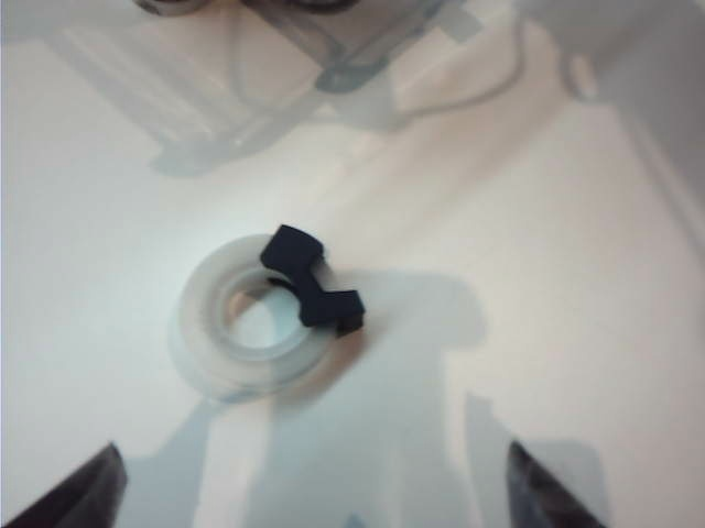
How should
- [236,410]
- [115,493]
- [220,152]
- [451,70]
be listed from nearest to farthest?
[115,493]
[236,410]
[220,152]
[451,70]

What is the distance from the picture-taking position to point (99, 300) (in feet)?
0.531

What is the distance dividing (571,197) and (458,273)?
59mm

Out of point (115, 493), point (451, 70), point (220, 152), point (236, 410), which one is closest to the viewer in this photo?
point (115, 493)

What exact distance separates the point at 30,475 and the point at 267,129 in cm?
13.7

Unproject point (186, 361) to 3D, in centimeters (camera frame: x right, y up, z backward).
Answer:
(-5.5, -3.0, -15.7)

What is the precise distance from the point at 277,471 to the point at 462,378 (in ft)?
0.212

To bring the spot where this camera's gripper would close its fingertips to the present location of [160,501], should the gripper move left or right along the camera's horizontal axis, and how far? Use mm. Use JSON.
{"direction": "left", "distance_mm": 48}

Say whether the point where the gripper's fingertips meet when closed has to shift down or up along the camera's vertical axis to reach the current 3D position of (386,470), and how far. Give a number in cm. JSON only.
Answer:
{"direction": "down", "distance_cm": 2.4}

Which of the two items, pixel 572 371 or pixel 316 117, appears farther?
pixel 316 117

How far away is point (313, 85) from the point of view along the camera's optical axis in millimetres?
205

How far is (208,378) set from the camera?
156mm

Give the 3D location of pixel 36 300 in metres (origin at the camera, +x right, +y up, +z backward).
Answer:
(-0.103, -0.011, -0.160)

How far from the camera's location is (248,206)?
0.593ft

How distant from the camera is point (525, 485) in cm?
8.5

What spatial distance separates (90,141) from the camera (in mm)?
184

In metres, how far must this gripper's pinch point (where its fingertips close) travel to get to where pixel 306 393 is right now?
0.063

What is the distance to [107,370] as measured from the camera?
0.154 metres

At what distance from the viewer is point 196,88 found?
0.650 ft

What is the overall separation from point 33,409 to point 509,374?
5.78 inches

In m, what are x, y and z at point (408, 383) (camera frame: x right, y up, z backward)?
(0.015, -0.038, -0.162)

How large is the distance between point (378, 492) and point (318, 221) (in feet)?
0.301

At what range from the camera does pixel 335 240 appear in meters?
0.179

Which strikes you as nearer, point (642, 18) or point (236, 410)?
point (236, 410)

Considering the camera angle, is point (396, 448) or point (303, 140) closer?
point (396, 448)

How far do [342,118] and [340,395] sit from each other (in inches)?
4.27

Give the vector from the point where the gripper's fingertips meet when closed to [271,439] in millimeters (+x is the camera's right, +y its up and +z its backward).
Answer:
(-18, -15, -56)
